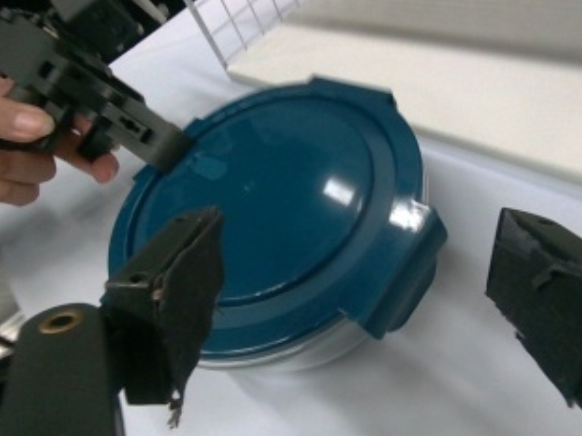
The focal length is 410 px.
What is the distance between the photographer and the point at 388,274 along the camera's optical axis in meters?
0.135

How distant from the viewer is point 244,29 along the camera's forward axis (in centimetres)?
44.8

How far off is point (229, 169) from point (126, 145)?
0.062m

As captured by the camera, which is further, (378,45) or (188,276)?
(378,45)

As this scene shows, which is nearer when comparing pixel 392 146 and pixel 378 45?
pixel 392 146

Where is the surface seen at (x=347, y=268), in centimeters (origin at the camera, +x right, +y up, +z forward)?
(2.0, -1.8, 14.1)

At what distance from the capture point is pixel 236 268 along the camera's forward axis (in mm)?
158

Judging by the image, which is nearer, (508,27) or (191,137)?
(191,137)

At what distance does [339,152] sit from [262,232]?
0.048m

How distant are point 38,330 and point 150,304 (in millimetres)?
17

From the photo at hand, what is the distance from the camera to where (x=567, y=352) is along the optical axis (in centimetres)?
7.2

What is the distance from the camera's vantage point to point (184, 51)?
47.1 cm

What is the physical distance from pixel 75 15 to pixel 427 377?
0.267m

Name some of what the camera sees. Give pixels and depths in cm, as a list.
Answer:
- dark teal lid (276, 195): 17.3 cm

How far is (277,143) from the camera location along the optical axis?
193 millimetres

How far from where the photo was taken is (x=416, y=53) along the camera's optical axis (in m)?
0.289

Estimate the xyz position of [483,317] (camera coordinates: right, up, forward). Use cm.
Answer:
(8.8, -4.5, 18.0)

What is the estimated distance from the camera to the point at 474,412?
0.160 meters
